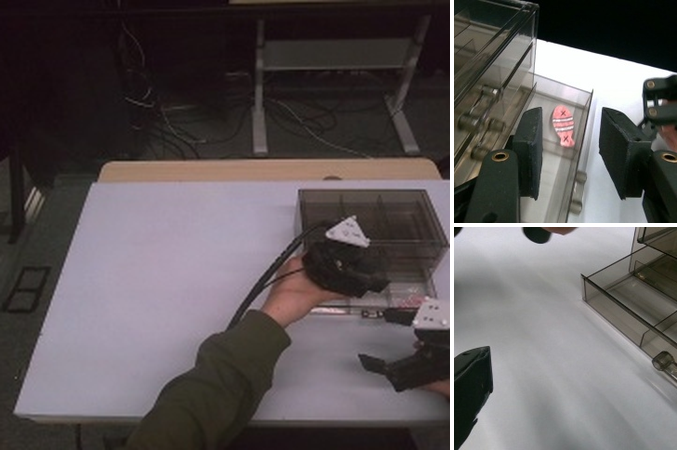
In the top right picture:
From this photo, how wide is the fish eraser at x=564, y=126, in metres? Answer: roughly 0.023 metres
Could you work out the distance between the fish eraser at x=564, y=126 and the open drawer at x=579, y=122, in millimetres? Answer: roughly 20 millimetres
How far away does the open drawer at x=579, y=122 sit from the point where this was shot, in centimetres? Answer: roughly 23.2 centimetres
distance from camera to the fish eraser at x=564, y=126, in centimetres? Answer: roughly 22.2 centimetres
